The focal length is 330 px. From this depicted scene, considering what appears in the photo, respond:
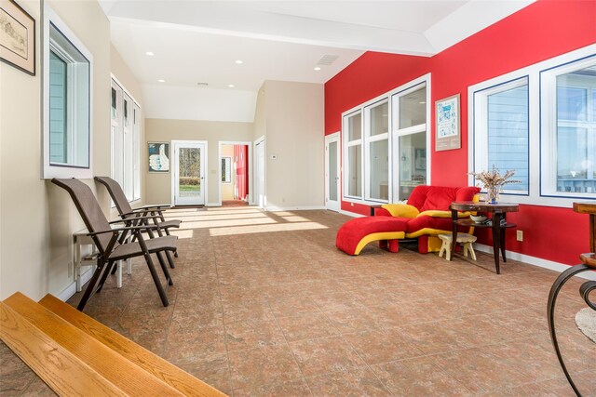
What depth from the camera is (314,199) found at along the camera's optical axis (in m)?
10.1

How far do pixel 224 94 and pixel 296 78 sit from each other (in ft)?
8.90

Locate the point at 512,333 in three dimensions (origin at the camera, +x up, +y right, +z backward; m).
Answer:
(-0.87, 1.38, -2.13)

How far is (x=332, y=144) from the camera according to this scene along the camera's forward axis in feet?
31.4

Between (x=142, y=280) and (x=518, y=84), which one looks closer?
(x=142, y=280)

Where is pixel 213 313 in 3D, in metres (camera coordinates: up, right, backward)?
(-0.86, -0.63, -2.46)

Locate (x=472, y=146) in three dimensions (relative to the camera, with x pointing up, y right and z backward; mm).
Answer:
(724, 2423, -4586)

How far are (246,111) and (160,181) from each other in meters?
3.76

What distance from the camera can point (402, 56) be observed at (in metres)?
6.07

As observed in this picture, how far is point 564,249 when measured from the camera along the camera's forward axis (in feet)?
11.4

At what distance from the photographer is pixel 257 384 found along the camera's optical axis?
1609mm

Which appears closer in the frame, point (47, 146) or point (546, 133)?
point (47, 146)

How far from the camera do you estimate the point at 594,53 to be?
3.13 m

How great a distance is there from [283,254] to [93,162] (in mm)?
2436

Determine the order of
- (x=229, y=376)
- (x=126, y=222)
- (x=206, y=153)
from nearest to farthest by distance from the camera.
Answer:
1. (x=229, y=376)
2. (x=126, y=222)
3. (x=206, y=153)

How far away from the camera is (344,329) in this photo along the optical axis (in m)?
2.20

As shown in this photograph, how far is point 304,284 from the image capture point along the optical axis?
124 inches

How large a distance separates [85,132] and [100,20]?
4.74ft

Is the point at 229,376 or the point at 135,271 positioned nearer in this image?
the point at 229,376

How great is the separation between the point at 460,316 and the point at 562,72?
2936mm

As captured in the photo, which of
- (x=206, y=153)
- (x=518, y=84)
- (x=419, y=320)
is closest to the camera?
(x=419, y=320)

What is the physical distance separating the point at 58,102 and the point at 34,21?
942mm

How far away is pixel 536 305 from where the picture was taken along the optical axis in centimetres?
259
